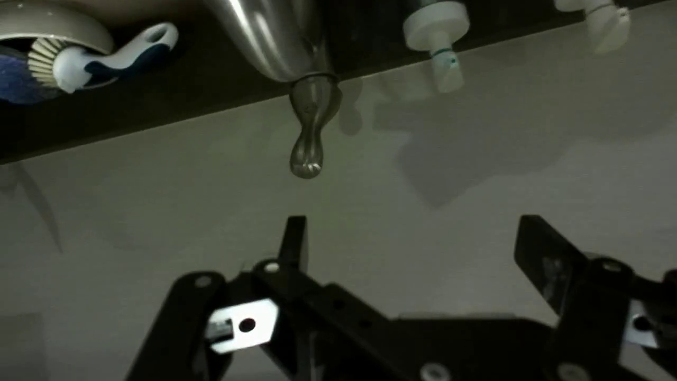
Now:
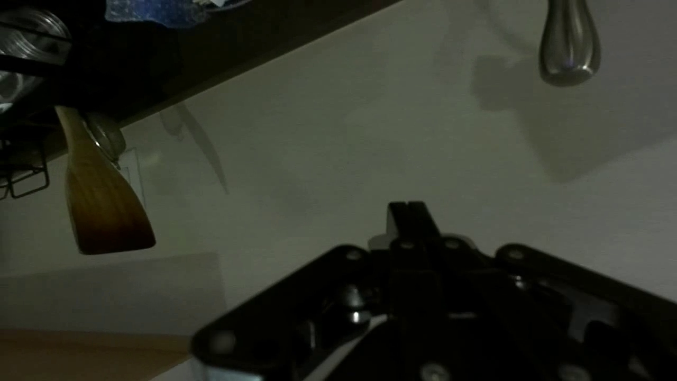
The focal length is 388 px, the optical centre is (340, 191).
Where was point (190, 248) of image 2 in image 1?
[10, 310]
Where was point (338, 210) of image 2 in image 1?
[171, 270]
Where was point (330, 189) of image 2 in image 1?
[165, 251]
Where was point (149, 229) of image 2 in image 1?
out of view
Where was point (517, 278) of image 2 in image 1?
on the gripper
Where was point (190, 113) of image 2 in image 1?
[28, 173]
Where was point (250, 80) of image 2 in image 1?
[96, 150]
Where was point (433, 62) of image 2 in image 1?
[254, 156]
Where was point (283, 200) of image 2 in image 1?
[120, 261]
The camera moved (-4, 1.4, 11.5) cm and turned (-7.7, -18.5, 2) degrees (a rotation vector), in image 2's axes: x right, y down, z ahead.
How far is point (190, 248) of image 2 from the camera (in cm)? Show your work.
Match in image 1: (10, 310)
Lens distortion: small
Corrected for the turn = (10, 310) rotated by (7.7, 18.5, -2) degrees = (192, 246)
Disparity in x = 192 - 190 = 2 px, too small to triangulate
Depth ≈ 54.4 cm
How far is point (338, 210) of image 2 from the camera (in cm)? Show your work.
Match in image 1: (171, 270)
Lens distortion: small
Corrected for the turn = (171, 270) rotated by (7.7, 18.5, -2) degrees = (309, 216)
Disparity in x = 309 - 338 = -29 px
Pixels from centre = 309 - 340 = -31 px
Depth = (focal length × move right - pixels from centre × move ahead) / disparity = (388 × (-4) - (-31) × 11.5) / (-29) = (-1552 - (-356.5)) / (-29) = -1195.5 / (-29) = 41.2 cm
